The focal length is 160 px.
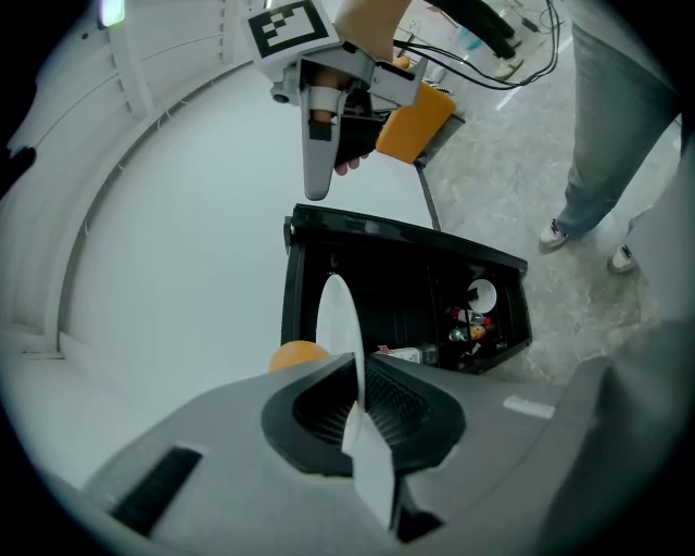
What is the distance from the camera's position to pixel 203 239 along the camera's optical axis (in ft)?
2.082

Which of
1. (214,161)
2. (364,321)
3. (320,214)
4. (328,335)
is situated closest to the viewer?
(328,335)

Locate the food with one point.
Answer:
(299,355)

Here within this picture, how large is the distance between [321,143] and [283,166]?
105.7cm

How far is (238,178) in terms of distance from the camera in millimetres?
780

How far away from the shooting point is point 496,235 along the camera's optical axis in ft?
2.556

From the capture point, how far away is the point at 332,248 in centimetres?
36.8

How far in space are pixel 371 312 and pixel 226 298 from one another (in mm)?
618

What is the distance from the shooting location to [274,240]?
749mm

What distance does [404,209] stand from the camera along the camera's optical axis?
1141mm

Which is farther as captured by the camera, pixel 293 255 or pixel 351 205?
pixel 351 205

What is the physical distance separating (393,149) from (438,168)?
446 mm

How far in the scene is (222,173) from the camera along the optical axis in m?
0.756

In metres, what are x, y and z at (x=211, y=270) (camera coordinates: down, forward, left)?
(-0.025, 0.616, 0.630)

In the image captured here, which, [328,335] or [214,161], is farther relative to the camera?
[214,161]

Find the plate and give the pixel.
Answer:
[338,326]

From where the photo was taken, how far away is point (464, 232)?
101.5 centimetres

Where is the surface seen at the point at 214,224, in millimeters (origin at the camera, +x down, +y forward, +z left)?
(-264, 671, 684)

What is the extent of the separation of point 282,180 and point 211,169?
0.495 meters
